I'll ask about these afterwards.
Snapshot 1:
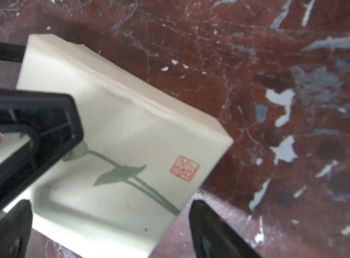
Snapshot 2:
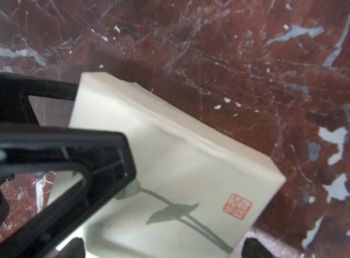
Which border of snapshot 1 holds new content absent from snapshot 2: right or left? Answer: right
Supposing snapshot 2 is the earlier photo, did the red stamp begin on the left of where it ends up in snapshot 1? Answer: no
